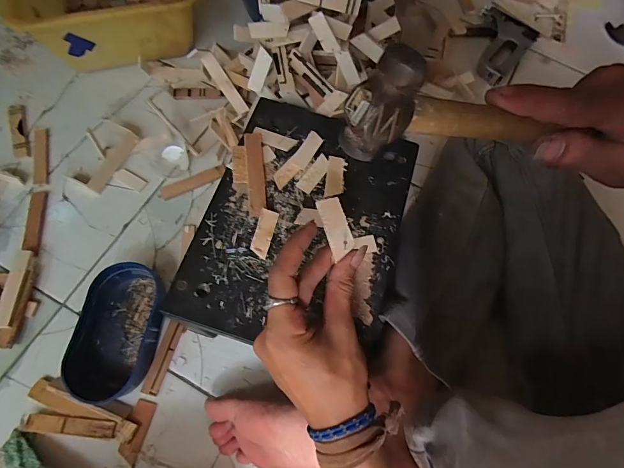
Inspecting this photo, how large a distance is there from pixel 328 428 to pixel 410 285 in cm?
20.9

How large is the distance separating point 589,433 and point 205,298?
1.015ft

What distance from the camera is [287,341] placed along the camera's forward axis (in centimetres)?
25.3

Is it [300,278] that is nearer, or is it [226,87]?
[300,278]

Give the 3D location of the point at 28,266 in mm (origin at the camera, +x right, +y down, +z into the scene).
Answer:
(-363, 41, 482)

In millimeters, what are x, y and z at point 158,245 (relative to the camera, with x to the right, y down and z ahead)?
(-211, 16, 519)

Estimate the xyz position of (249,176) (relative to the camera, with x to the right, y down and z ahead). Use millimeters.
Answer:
(-67, -62, 404)

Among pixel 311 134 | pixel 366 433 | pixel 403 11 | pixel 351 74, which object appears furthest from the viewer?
pixel 403 11

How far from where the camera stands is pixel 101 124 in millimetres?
574

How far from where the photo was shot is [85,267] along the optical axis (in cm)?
49.9

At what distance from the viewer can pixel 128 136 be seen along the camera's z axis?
56.0 centimetres

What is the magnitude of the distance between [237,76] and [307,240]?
37.9 cm

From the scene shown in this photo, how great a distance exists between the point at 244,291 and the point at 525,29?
71.5 centimetres

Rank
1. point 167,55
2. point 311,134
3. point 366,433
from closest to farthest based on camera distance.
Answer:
1. point 366,433
2. point 311,134
3. point 167,55

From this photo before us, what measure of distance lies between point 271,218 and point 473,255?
251 mm

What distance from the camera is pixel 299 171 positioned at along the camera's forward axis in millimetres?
421

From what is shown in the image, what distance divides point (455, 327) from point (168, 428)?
1.137 feet

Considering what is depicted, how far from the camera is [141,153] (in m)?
0.56

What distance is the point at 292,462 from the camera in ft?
1.30

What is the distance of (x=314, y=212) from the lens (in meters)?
0.40

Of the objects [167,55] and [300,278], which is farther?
[167,55]

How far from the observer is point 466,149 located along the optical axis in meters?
0.48

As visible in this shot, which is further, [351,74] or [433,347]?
[351,74]
